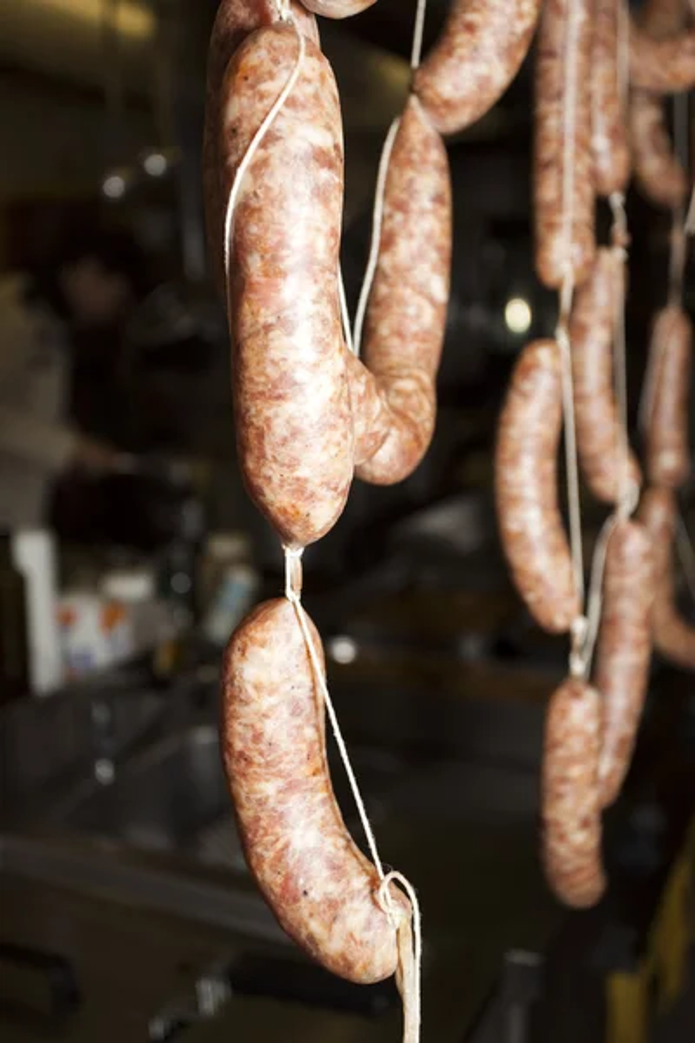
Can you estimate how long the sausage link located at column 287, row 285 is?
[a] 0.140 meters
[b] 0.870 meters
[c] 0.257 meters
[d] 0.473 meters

[a]

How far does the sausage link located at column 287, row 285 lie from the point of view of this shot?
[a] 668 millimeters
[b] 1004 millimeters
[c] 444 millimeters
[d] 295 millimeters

[c]

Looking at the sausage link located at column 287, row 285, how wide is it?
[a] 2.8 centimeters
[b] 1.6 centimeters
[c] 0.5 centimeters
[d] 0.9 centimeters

[a]

